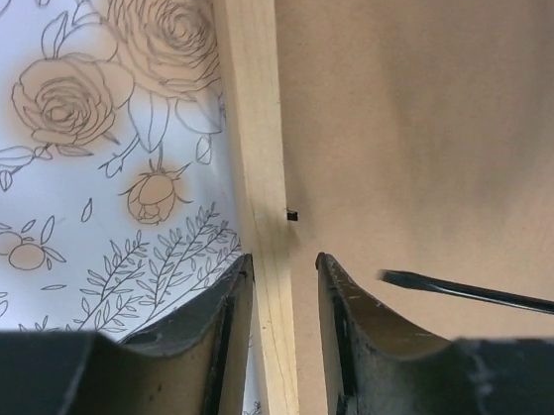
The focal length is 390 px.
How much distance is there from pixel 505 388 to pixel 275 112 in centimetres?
11.3

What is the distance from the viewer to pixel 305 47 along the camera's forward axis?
0.140 m

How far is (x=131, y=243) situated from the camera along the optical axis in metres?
0.142

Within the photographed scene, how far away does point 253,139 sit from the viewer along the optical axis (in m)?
0.131

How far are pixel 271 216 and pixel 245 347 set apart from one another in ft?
0.150

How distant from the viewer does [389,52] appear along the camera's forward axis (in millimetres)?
153

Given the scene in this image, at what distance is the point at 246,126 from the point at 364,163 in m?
0.061

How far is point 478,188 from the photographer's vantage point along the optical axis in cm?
19.5

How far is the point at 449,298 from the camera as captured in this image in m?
0.216

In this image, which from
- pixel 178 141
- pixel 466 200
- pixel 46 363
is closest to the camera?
pixel 46 363

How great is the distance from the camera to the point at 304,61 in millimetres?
142

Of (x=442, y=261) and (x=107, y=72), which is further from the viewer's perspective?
(x=442, y=261)

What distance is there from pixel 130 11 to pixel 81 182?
0.182 feet

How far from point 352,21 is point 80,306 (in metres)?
0.145

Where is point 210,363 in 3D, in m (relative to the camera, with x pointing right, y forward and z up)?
(-0.012, 0.069, -0.028)

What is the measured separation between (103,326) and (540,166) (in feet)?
0.756

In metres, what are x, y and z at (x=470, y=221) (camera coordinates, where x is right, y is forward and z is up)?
(0.102, 0.201, -0.007)

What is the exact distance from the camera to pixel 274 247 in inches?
5.69

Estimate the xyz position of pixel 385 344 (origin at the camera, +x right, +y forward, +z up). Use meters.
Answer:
(0.018, 0.065, -0.023)

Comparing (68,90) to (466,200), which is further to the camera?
(466,200)

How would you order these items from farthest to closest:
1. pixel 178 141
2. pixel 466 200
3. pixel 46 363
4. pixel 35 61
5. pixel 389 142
1. pixel 466 200
2. pixel 389 142
3. pixel 178 141
4. pixel 35 61
5. pixel 46 363

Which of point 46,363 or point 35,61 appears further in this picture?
point 35,61

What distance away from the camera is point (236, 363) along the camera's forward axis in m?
0.099
